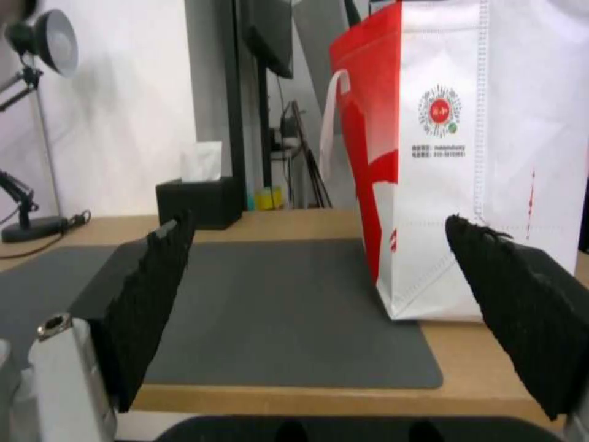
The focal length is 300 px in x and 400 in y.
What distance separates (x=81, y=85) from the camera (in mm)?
971

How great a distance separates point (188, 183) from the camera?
81.2 cm

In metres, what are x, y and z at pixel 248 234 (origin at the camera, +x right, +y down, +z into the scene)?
(-0.120, 0.027, 0.754)

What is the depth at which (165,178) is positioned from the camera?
99.3 centimetres

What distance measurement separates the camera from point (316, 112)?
9.985 feet

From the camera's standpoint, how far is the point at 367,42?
0.39 m

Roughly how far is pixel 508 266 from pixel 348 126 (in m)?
0.36

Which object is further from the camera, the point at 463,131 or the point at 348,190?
the point at 348,190

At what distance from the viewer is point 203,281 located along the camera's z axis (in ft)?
1.76

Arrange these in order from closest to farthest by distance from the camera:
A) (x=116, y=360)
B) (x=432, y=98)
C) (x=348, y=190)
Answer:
(x=116, y=360) → (x=432, y=98) → (x=348, y=190)

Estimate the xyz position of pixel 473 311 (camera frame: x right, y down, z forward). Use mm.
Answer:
(223, 86, 371)

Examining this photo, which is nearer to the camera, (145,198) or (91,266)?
(91,266)

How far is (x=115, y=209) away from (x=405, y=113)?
1.01 metres

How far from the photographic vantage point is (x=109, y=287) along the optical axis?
80 mm

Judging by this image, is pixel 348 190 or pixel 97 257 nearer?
pixel 97 257

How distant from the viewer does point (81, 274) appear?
595 mm

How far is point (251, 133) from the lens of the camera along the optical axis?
135.7 cm

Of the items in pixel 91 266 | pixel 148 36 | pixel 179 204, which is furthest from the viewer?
pixel 148 36

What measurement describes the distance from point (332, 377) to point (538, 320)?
26.5 centimetres

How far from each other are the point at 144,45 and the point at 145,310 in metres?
1.04

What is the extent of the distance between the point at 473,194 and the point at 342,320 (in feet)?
0.67

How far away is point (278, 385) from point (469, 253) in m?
0.26

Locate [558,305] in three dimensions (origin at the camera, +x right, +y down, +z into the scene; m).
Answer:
(0.070, 0.017, 0.079)
